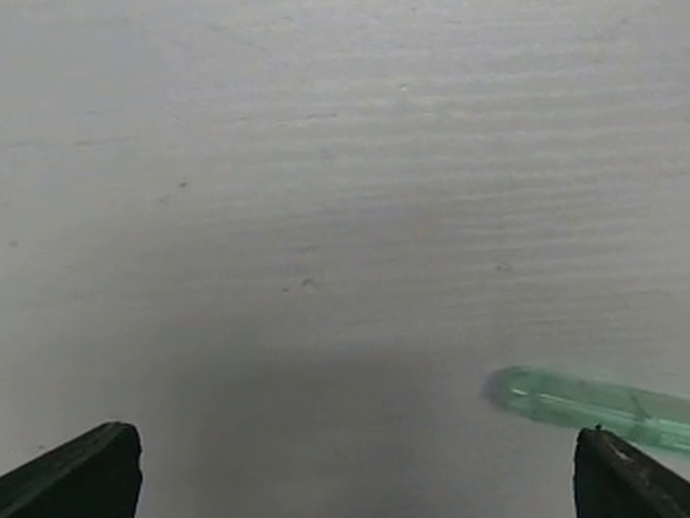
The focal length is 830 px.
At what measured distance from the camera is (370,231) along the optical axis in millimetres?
227

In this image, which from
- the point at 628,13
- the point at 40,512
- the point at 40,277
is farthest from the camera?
the point at 40,277

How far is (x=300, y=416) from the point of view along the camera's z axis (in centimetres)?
24.1

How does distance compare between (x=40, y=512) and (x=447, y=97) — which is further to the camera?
(x=447, y=97)

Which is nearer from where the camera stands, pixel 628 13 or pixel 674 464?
pixel 628 13

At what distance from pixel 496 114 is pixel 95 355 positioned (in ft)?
0.428

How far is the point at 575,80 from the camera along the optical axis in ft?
0.709

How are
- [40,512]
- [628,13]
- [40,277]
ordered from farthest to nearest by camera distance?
[40,277], [628,13], [40,512]

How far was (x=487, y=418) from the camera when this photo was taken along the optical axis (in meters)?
0.240

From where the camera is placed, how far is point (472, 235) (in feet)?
0.744

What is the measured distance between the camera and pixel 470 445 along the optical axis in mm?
242

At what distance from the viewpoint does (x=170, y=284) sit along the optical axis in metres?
0.232

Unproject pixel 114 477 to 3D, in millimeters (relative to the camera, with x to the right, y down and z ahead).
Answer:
(-38, 36, 136)

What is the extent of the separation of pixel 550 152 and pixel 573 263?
0.104 ft

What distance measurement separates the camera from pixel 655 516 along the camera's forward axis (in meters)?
0.098

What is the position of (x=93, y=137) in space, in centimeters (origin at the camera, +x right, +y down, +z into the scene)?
(-6.6, -3.1, 22.3)

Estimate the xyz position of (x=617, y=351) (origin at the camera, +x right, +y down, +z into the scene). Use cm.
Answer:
(7.9, 2.7, 23.4)

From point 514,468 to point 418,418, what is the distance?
0.034 m

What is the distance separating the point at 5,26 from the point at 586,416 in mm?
182

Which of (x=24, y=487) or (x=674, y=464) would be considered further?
(x=674, y=464)

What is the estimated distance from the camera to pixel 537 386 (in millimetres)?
223

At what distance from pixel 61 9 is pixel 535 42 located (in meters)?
0.119

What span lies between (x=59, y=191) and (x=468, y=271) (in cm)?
11.3
